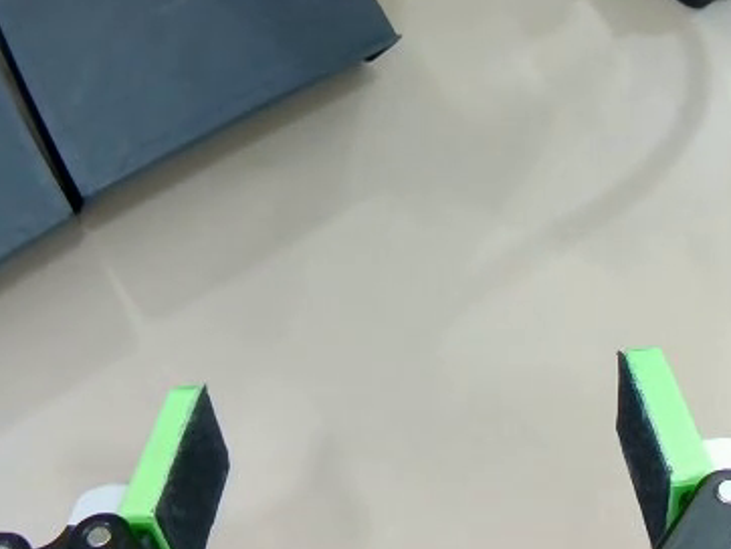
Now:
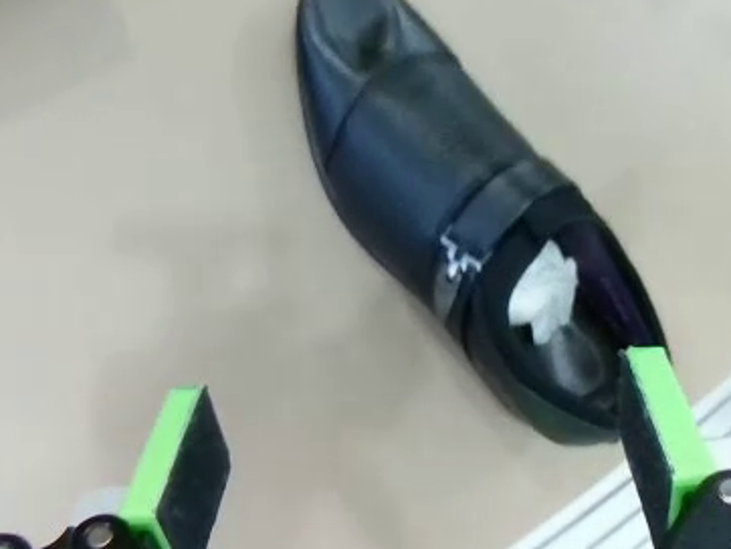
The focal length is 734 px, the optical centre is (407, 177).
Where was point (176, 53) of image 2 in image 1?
[465, 154]
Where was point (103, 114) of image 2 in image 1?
[424, 202]
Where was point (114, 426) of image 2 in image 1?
[474, 438]
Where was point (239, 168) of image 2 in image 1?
[527, 231]
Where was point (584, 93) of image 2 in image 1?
[723, 155]
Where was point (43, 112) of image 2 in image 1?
[377, 204]
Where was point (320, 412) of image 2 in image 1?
[616, 400]
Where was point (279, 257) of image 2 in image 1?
[567, 291]
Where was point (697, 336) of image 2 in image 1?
out of view
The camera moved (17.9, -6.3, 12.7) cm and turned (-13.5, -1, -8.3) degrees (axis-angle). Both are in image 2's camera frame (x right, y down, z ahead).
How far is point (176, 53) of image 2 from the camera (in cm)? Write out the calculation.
Same point in image 1: (465, 154)
Lens distortion: too large to triangulate
Estimated depth ≈ 36.3 cm
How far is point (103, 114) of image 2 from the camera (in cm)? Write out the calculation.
Same point in image 1: (424, 202)
Lens distortion: too large to triangulate
Estimated depth ≈ 34.9 cm
